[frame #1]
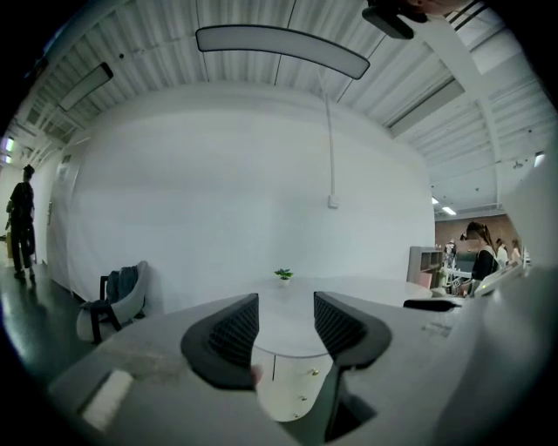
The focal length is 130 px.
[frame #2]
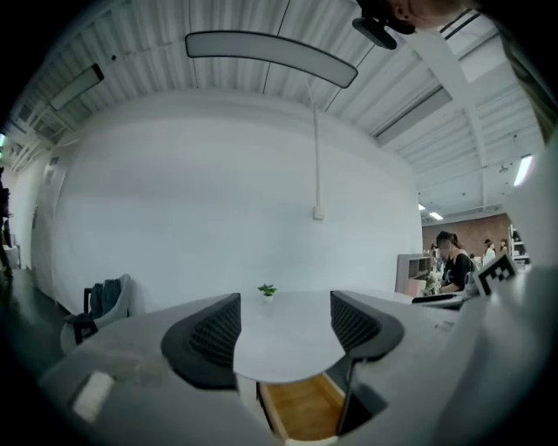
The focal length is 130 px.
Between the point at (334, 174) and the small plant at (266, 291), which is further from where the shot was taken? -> point at (334, 174)
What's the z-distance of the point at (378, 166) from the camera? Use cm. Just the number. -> 126.6
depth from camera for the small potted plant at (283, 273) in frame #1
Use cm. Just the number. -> 69.7
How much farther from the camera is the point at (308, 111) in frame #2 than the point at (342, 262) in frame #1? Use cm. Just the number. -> 14.9
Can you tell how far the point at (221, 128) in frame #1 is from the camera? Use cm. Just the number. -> 79.6
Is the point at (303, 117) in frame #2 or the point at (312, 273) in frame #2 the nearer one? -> point at (312, 273) in frame #2
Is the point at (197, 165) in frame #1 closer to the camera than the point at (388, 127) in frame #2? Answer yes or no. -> Yes
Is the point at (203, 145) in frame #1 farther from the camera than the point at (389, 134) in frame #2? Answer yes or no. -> No
